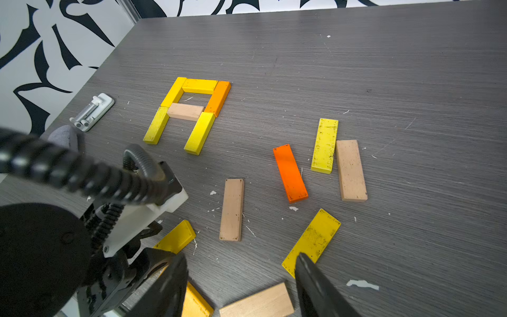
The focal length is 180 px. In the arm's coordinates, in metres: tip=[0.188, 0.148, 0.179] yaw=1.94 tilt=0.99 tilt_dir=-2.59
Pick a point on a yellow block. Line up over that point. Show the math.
Yellow block: at (315, 238)
Spot straight below the gripper: (278, 263)
Error right in the picture ≈ 0.051 m
Error up in the picture ≈ 0.027 m
Picture right, in the arm's axes = (cos(yaw), sin(yaw)) = (cos(1.94), sin(1.94)) = (-0.361, 0.933)
Picture up, in the arm's axes = (-sin(yaw), cos(yaw)) = (-0.933, -0.361)
Move = error right · picture right + error up · picture up = 0.051 · (-0.361, 0.933) + 0.027 · (-0.933, -0.361) = (-0.044, 0.038) m
Target = tip + move = (0.188, 0.148) + (-0.044, 0.038) = (0.144, 0.186) m
Distance to move = √((-0.044)² + 0.038²) = 0.058 m
Lined up before moving (within 0.02 m)? 0.058 ≥ 0.02, so no
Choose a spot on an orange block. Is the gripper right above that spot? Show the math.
Orange block: at (296, 192)
Spot straight below the gripper: (278, 263)
Error right in the picture ≈ 0.034 m
Error up in the picture ≈ 0.085 m
Picture right, in the arm's axes = (cos(yaw), sin(yaw)) = (cos(1.94), sin(1.94)) = (-0.361, 0.933)
Picture up, in the arm's axes = (-sin(yaw), cos(yaw)) = (-0.933, -0.361)
Move = error right · picture right + error up · picture up = 0.034 · (-0.361, 0.933) + 0.085 · (-0.933, -0.361) = (-0.092, 0.001) m
Target = tip + move = (0.188, 0.148) + (-0.092, 0.001) = (0.096, 0.149) m
Distance to move = √((-0.092)² + 0.001²) = 0.092 m
Lined up (within 0.02 m)? 0.092 ≥ 0.02, so no
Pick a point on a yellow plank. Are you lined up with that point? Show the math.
Yellow plank: at (196, 141)
Spot straight below the gripper: (278, 263)
Error right in the picture ≈ -0.142 m
Error up in the picture ≈ 0.194 m
Picture right, in the arm's axes = (cos(yaw), sin(yaw)) = (cos(1.94), sin(1.94)) = (-0.361, 0.933)
Picture up, in the arm's axes = (-sin(yaw), cos(yaw)) = (-0.933, -0.361)
Move = error right · picture right + error up · picture up = -0.142 · (-0.361, 0.933) + 0.194 · (-0.933, -0.361) = (-0.130, -0.203) m
Target = tip + move = (0.188, 0.148) + (-0.130, -0.203) = (0.058, -0.055) m
Distance to move = √((-0.130)² + (-0.203)²) = 0.241 m
Lined up (within 0.02 m)? 0.241 ≥ 0.02, so no
